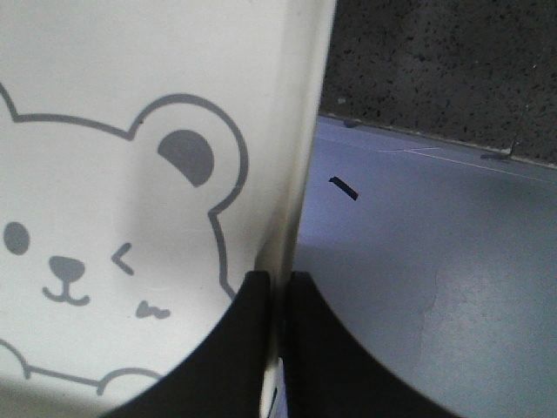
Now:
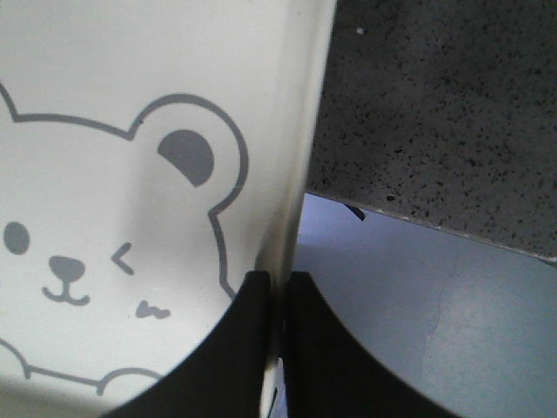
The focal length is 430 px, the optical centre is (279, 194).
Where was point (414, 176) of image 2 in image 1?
[364, 75]
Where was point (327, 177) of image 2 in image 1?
hidden
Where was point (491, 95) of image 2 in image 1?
out of view
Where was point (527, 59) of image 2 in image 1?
out of view
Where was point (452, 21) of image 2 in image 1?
out of view
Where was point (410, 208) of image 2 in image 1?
[361, 109]
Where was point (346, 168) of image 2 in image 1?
hidden
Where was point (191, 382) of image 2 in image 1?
on the gripper
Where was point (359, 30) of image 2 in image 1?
out of view
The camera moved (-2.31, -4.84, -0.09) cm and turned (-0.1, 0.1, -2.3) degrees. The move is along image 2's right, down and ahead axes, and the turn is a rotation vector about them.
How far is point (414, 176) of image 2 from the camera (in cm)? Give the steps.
Same point in image 1: (364, 75)
Lens distortion: small
Without the rotation = (364, 75) rotated by (0.1, -0.1, 2.3) degrees = (368, 78)
Shift in y = 78 − 176 = -98 px
Pixels from centre = 78 − 194 = -116 px
Depth = (focal length × move down − pixels from centre × move ahead) ÷ shift = (430 × (-4.84) − (-116) × (-0.09)) ÷ (-98) = (-2081.2 − 10.44) ÷ (-98) = -2091.64 ÷ (-98) = 21.3 cm
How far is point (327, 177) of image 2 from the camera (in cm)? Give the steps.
Same point in image 1: hidden, so can't triangulate
Depth by eye ≈ 22.0 cm
